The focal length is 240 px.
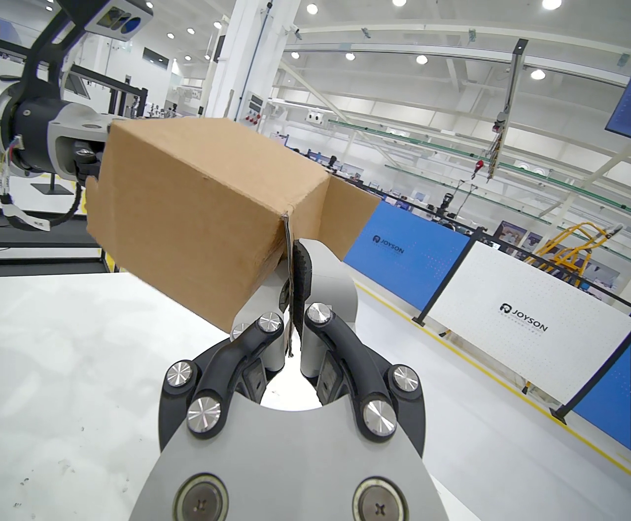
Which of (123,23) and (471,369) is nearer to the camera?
(123,23)

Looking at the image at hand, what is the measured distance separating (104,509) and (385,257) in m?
2.778

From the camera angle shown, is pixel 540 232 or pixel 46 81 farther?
pixel 540 232

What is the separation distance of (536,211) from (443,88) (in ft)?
9.396

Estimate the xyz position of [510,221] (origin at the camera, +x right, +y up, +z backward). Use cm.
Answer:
(391.7, 57.6, -432.0)

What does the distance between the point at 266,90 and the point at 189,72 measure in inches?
120.92

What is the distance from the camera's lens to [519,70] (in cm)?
258.7

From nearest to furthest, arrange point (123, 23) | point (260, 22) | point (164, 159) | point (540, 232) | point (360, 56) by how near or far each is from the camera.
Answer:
1. point (164, 159)
2. point (123, 23)
3. point (260, 22)
4. point (540, 232)
5. point (360, 56)

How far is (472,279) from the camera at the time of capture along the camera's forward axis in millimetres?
2244

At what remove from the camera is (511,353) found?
6.803 feet

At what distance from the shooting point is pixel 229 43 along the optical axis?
11.177ft

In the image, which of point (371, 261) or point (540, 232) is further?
point (540, 232)

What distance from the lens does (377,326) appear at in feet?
6.905

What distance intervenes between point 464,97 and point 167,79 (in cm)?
610.5

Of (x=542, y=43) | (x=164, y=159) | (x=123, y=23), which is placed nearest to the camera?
(x=164, y=159)

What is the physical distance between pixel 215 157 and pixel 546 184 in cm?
620.2

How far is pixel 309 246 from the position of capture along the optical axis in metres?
0.104

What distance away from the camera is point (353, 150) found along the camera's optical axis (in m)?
5.630

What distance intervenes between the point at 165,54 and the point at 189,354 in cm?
711.5

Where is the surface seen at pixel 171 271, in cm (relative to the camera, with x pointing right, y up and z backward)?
(-7.0, -1.0, -13.0)

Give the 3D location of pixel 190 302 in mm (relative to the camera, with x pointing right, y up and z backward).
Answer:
(-62, -28, -136)

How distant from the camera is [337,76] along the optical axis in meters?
5.423

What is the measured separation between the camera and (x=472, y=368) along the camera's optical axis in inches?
80.63
